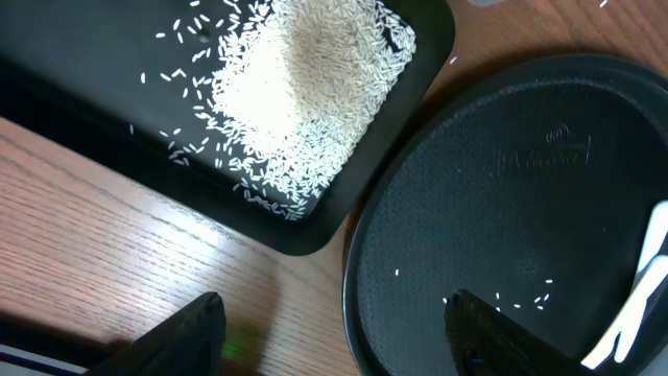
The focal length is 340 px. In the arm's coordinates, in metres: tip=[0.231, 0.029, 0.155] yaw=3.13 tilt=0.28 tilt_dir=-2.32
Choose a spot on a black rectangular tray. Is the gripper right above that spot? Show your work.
Black rectangular tray: at (79, 47)
Where the gripper would land: (293, 179)
Error right in the image ≈ -0.129 m
Error up in the image ≈ 0.089 m
Image right, in the arm's axes = (cos(yaw), sin(yaw)) = (cos(3.13), sin(3.13)) = (-1.000, 0.012)
Image up, in the arm's axes = (-sin(yaw), cos(yaw)) = (-0.012, -1.000)
Move = error right × image right + error up × image up = -0.129 × (-1.000, 0.012) + 0.089 × (-0.012, -1.000) = (0.128, -0.091) m
Goal = tip + move = (0.231, 0.029) + (0.128, -0.091) = (0.359, -0.062) m
Distance to move = √(0.128² + (-0.091)²) = 0.157 m
Lined up (within 0.02 m)? 0.157 ≥ 0.02, so no
